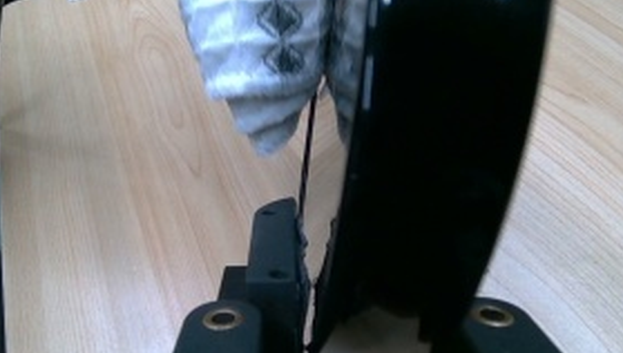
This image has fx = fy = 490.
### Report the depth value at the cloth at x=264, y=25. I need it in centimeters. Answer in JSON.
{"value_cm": 11.9}

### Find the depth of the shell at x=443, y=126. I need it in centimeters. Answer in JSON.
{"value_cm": 4.8}

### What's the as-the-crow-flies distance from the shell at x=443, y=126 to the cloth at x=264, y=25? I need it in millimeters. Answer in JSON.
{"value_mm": 81}

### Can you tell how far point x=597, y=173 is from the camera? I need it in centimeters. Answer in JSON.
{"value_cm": 26.6}

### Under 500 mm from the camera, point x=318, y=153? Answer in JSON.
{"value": true}

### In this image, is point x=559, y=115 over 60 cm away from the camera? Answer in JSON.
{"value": false}

